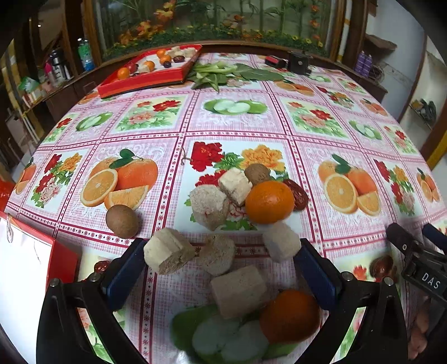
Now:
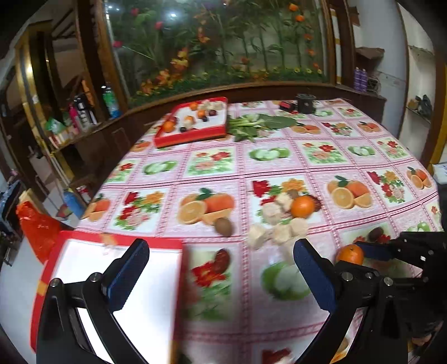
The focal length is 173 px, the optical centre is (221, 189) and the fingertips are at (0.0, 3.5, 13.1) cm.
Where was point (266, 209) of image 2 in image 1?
[198, 197]
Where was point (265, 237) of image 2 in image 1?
[181, 257]
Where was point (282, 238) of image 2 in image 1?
[215, 265]
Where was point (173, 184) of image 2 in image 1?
[95, 143]
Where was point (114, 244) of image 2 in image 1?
[23, 227]
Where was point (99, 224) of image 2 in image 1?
[20, 198]
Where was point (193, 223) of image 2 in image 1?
[95, 205]
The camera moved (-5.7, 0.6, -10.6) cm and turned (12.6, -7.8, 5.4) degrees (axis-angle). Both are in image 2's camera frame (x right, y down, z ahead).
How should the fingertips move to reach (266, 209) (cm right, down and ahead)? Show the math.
Same point in image 1: (198, 197)
Lens distortion: small
With the camera's turn undone = (198, 197) rotated by (-12.6, 7.8, -5.4) degrees = (224, 237)
Parallax in x = 224 - 266 = -42 px
Pixels from centre = 224 - 221 = 3 px
Depth = (focal length * move right - pixels from centre * move ahead) / parallax = (173 * (-5.7) - 3 * (-10.6)) / (-42) = (-986.1 - (-31.8)) / (-42) = -954.3 / (-42) = 22.7 cm
Right of the camera ~ 6.1 cm
Down from the camera ~ 2.6 cm
From the fingertips = (right, down, depth) - fingertips = (6.1, 2.6, 22.7) - (0.0, 3.5, 13.1) = (6.1, -0.9, 9.6) cm
Is that point where the fingertips would close? no
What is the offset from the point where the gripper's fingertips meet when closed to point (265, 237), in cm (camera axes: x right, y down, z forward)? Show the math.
Same point in image 1: (181, 257)
Lens distortion: small
With the camera's turn undone = (181, 257) rotated by (-12.6, 7.8, -5.4) degrees = (211, 307)
Parallax in y = 307 - 237 = 70 px
Pixels from centre = 307 - 189 = 118 px
Depth = (focal length * move down - pixels from centre * move ahead) / parallax = (173 * 0.6 - 118 * (-10.6)) / 70 = (103.8 - (-1250.8)) / 70 = 1354.6 / 70 = 19.4 cm
Right of the camera ~ 5.2 cm
Down from the camera ~ 5.6 cm
From the fingertips = (right, down, depth) - fingertips = (5.2, 5.6, 19.4) - (0.0, 3.5, 13.1) = (5.2, 2.1, 6.3) cm
Is that point where the fingertips would close? no
